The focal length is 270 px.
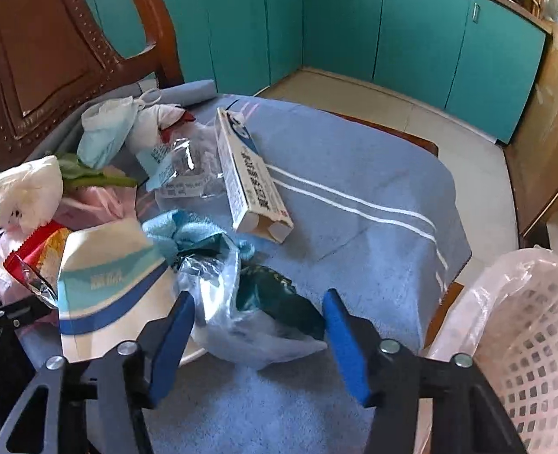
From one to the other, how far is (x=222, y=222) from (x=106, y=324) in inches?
4.77

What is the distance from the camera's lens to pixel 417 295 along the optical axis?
15.8 centimetres

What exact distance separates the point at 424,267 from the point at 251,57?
112.5 centimetres

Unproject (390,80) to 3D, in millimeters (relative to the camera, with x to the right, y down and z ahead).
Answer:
(614, -785, 1189)

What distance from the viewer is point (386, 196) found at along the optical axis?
21.4 centimetres

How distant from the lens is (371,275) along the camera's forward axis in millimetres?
173

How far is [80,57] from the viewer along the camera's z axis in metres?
0.21

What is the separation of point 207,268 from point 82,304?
76 mm

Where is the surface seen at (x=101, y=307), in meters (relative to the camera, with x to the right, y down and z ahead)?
(-0.094, 0.043, 0.114)

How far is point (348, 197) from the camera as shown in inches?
8.59

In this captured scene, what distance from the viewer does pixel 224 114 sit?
231mm

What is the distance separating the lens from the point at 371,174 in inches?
9.07

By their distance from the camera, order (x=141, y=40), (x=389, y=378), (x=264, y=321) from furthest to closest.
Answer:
(x=141, y=40) → (x=264, y=321) → (x=389, y=378)

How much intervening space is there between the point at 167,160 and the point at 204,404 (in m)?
0.19

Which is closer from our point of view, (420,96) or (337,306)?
(337,306)

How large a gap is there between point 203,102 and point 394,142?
9.98 inches

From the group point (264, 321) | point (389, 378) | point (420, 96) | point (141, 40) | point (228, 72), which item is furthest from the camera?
point (420, 96)

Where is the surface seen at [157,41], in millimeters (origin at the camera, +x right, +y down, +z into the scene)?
(-176, -279, 296)

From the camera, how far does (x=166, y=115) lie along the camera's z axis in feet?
0.75

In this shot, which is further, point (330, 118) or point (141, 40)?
point (141, 40)

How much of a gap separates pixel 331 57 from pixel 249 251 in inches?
58.42

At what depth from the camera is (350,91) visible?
1.27 meters
